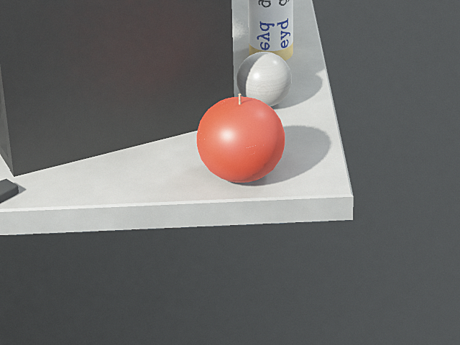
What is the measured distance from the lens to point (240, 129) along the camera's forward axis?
4.352ft

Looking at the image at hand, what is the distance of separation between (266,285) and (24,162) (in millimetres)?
944

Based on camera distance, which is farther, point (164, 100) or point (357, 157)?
point (357, 157)

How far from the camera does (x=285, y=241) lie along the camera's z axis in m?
2.38

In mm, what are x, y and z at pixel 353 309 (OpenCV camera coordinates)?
(190, 210, 2222)

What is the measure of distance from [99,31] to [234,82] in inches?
9.00

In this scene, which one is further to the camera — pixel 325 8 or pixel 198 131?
pixel 325 8

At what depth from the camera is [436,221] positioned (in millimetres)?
2418

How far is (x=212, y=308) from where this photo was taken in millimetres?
2232

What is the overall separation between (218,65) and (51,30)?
183 millimetres

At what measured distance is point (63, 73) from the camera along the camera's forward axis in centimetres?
136.1

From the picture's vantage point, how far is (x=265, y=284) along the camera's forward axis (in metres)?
2.28

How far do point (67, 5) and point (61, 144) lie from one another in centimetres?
14.5

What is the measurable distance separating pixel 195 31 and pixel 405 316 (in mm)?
928

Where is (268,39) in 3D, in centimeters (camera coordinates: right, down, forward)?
(4.1, -14.3, 156.1)

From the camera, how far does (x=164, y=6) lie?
4.503 ft

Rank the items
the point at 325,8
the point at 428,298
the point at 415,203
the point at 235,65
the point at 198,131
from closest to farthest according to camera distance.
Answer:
the point at 198,131, the point at 235,65, the point at 428,298, the point at 415,203, the point at 325,8

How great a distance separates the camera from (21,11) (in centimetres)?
131.1

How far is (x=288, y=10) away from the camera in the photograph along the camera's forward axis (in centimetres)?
155.3

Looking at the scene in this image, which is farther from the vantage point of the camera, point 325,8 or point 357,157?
point 325,8

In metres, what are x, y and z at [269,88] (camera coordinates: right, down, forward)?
(0.040, -0.085, 1.460)

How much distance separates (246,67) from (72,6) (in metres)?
0.22

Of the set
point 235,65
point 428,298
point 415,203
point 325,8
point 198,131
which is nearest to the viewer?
point 198,131
